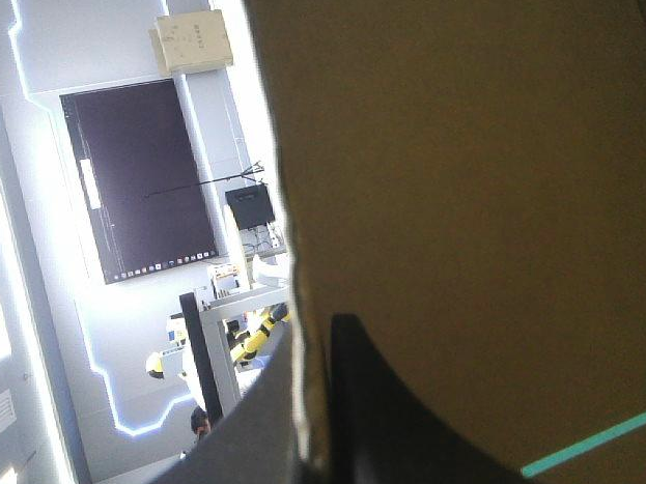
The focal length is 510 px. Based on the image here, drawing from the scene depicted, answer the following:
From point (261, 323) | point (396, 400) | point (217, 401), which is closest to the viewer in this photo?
point (396, 400)

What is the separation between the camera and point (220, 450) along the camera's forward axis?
69 mm

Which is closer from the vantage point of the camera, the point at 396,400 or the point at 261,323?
the point at 396,400

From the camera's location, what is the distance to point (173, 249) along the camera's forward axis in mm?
5822

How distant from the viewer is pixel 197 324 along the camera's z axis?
1993 mm

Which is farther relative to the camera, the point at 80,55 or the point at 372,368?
the point at 80,55

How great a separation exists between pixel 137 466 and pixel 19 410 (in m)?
1.46

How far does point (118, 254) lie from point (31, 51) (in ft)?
7.93

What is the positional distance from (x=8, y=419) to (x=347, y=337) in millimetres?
5588

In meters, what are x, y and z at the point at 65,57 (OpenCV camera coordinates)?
(-2.852, -2.054, 5.645)

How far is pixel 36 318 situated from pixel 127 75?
2823mm

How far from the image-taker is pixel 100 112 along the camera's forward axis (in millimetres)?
5708

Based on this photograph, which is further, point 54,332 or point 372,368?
point 54,332

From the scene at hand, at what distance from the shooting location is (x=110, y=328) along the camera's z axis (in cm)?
564.5

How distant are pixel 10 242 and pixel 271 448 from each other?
5841 millimetres

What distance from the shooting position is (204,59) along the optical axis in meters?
6.29

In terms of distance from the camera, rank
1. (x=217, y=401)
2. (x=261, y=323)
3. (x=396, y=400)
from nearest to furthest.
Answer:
(x=396, y=400) < (x=217, y=401) < (x=261, y=323)

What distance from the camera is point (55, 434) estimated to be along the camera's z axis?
5.30 metres

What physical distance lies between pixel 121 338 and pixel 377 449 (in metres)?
6.10

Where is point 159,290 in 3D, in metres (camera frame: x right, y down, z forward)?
(-1.845, 0.547, 5.814)

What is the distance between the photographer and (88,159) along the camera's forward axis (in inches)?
222.18

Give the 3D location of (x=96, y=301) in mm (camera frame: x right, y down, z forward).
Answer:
(-2454, 639, 5628)

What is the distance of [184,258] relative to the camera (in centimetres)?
585.0
